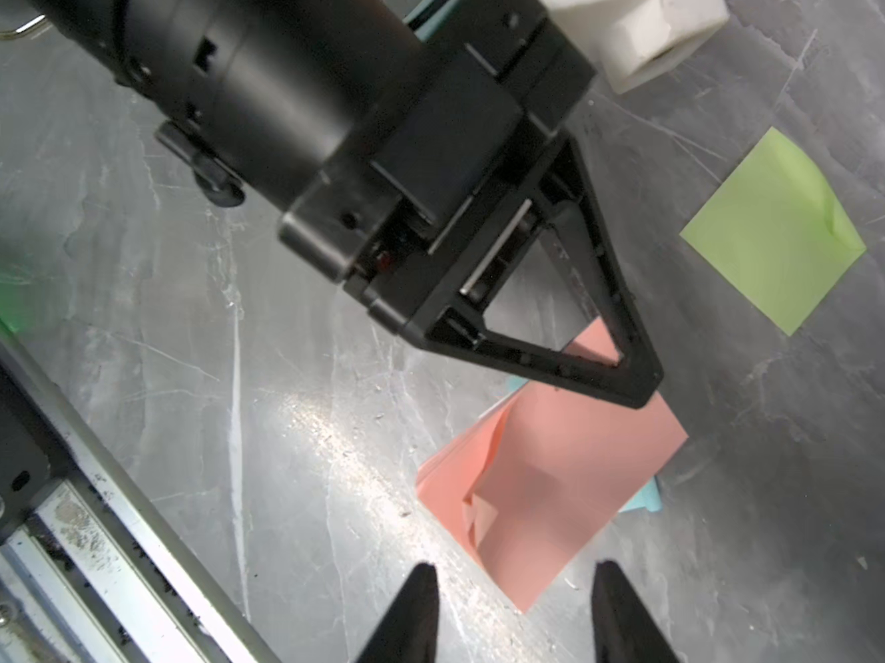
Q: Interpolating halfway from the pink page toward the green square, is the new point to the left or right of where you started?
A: Right
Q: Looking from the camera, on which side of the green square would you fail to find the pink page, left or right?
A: Right
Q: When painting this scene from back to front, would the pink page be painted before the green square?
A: No
